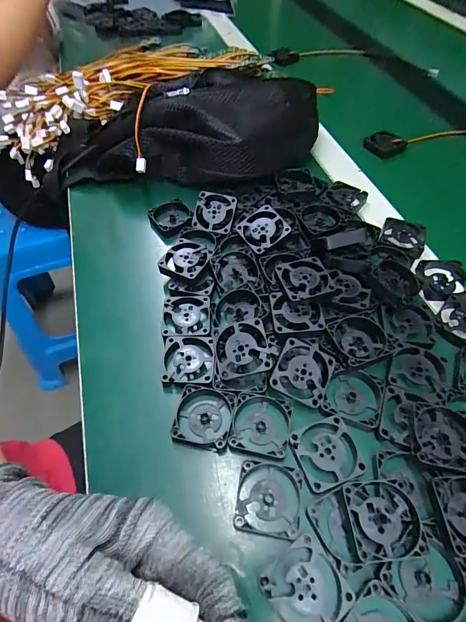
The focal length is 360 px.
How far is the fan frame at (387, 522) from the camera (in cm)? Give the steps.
Opposite edges: (381, 481), (381, 561)
Physical size ~ 4.7 cm
Size in pixels = 561 - 481 = 80 px
Depth = focal length * physical size / size in pixels = 360 * 4.7 / 80 = 21.1 cm
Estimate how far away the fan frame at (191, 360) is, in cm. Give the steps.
Opposite edges: (163, 360), (214, 360)
Physical size ~ 4.0 cm
Size in pixels = 214 - 163 = 51 px
Depth = focal length * physical size / size in pixels = 360 * 4.0 / 51 = 28.2 cm
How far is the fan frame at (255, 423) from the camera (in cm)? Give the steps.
Opposite edges: (267, 396), (255, 455)
Physical size ~ 4.3 cm
Size in pixels = sqrt((267 - 255)**2 + (455 - 396)**2) = 60 px
Depth = focal length * physical size / size in pixels = 360 * 4.3 / 60 = 25.8 cm
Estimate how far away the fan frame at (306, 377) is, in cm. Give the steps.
Opposite edges: (314, 343), (292, 399)
Physical size ~ 4.4 cm
Size in pixels = sqrt((314 - 292)**2 + (399 - 343)**2) = 60 px
Depth = focal length * physical size / size in pixels = 360 * 4.4 / 60 = 26.4 cm
